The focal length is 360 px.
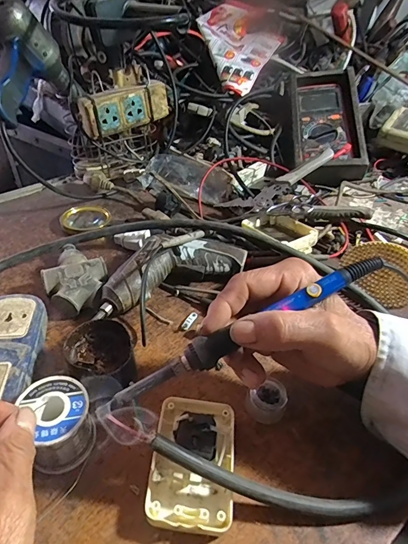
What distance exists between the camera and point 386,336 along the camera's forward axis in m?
0.257

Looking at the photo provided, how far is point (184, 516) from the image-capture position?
0.244 metres

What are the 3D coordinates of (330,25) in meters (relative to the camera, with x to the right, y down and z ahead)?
(0.292, -0.572, 0.839)

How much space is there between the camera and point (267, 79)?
2.484 feet

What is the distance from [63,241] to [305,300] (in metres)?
0.312

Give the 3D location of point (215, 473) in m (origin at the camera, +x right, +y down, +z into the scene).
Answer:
(0.008, 0.138, 0.250)

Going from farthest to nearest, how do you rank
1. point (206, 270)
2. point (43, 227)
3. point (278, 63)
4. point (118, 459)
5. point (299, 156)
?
point (278, 63) > point (299, 156) > point (43, 227) > point (206, 270) > point (118, 459)

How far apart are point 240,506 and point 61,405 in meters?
0.148

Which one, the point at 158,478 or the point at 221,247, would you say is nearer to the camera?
the point at 158,478

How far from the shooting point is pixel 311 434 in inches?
12.12

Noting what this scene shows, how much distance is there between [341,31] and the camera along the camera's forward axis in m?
0.838

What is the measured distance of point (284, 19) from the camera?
840 millimetres

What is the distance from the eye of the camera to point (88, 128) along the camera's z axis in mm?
523

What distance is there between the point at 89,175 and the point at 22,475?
467mm

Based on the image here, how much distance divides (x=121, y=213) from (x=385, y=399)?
41.6 centimetres

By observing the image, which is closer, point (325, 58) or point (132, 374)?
point (132, 374)

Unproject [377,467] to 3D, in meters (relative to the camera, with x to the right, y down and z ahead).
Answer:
(0.136, 0.154, 0.290)

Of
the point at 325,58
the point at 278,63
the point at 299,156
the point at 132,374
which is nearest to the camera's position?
the point at 132,374

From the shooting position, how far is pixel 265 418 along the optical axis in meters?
0.313

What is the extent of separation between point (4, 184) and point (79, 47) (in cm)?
113.2

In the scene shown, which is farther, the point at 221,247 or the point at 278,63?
the point at 278,63

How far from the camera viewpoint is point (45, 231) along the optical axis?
0.491 meters

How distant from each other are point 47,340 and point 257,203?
1.068ft
